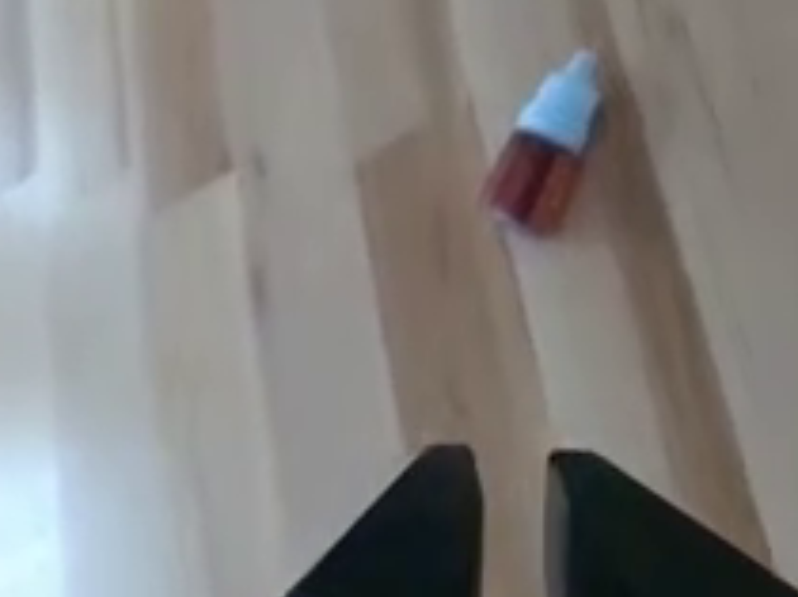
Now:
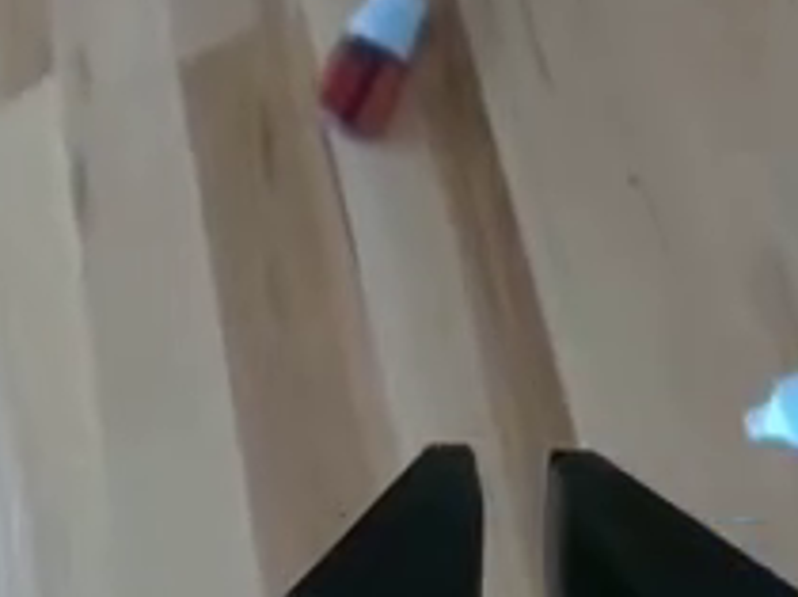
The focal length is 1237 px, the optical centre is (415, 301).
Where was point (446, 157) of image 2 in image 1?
[625, 252]
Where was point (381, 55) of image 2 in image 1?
[554, 149]
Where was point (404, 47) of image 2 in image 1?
[577, 140]
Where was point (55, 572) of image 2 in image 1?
out of view
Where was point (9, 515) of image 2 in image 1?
out of view
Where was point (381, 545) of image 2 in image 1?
on the gripper
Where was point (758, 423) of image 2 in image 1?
out of view
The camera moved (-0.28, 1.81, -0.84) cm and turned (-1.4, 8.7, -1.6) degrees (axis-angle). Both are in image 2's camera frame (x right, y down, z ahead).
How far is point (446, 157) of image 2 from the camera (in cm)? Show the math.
In image 1: (625, 252)
Lens distortion: small
With the camera's turn undone = (625, 252) rotated by (1.4, -8.7, 1.6) degrees = (437, 226)
Parallax in y = 226 - 157 = 69 px
Pixels from centre = 226 - 301 = -75 px
Depth = (focal length · move down - pixels from centre · move ahead) / parallax = (1237 · 1.81 - (-75) · (-0.84)) / 69 = (2238.97 - 63) / 69 = 2175.97 / 69 = 31.5 cm
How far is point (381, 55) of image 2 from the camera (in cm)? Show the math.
In image 1: (554, 149)
Lens distortion: small
With the camera's turn undone = (554, 149) rotated by (1.4, -8.7, 1.6) degrees = (370, 120)
Parallax in y = 120 - 55 = 65 px
Pixels from centre = 120 - 301 = -181 px
Depth = (focal length · move down - pixels from centre · move ahead) / parallax = (1237 · 1.81 - (-181) · (-0.84)) / 65 = (2238.97 - 152.04) / 65 = 2086.93 / 65 = 32.1 cm
